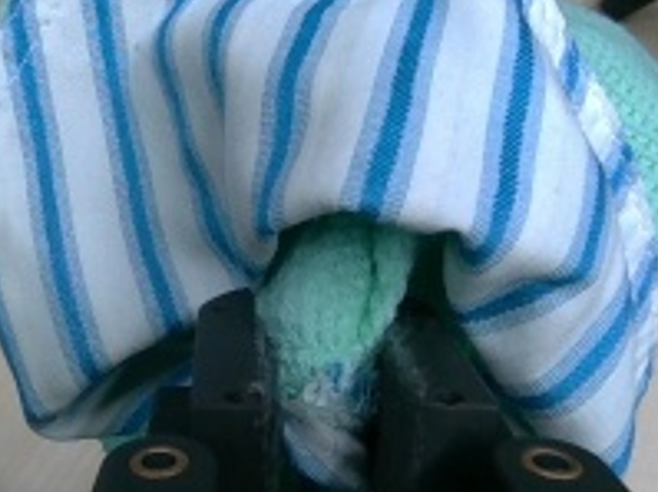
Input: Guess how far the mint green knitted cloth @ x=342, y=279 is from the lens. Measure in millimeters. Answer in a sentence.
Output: Measured from the camera, the mint green knitted cloth @ x=342, y=279 is 92 millimeters away.
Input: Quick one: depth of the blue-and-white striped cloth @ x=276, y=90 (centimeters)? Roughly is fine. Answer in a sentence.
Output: Seen from the camera, the blue-and-white striped cloth @ x=276, y=90 lies at a depth of 8 centimeters.
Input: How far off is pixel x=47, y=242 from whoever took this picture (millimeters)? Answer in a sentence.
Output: From the viewpoint of this photo, pixel x=47, y=242 is 94 millimeters away.
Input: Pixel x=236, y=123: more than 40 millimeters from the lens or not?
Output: Yes
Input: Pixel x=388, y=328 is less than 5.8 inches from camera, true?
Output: Yes
